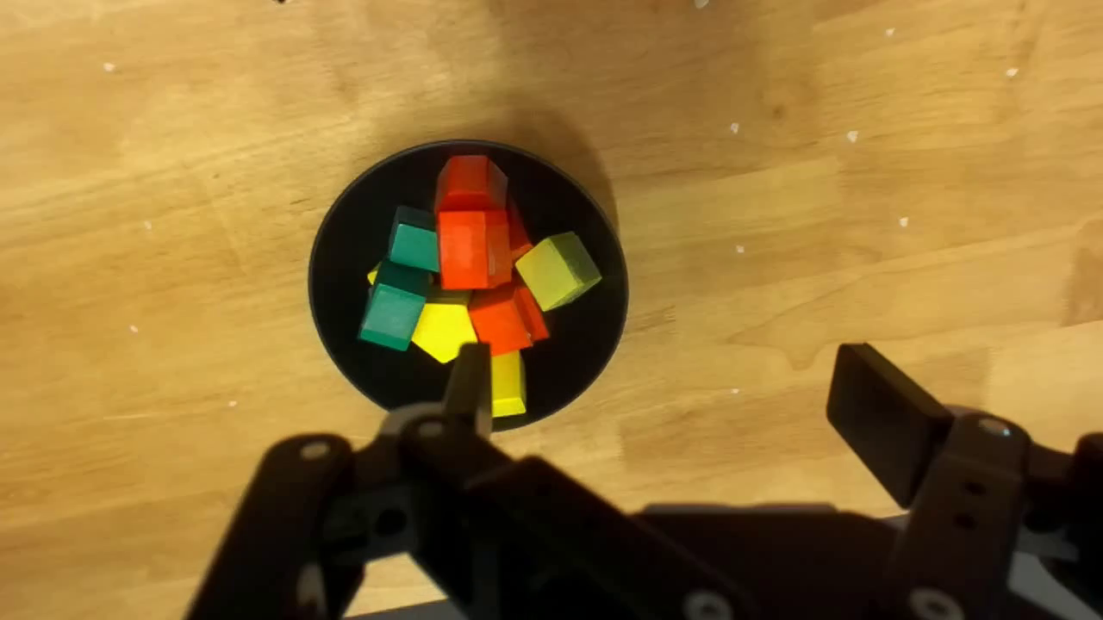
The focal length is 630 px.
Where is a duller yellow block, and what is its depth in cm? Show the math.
Pixel: (554, 275)
Edges: (540, 241), (575, 299)
Apparent span = √((575 − 540)² + (299 − 241)²) = 68 px
Real span ≈ 3.9 cm
Distance from the camera = focal length × real span ÷ apparent span = 630 × 3.9 ÷ 68 = 36.1 cm
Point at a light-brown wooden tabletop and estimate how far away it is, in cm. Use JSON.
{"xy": [154, 430], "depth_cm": 44.1}
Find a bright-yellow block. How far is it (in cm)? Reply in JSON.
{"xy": [443, 330], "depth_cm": 36.6}
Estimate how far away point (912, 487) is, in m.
0.129
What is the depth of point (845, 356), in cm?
15.6
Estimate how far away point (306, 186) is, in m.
0.376
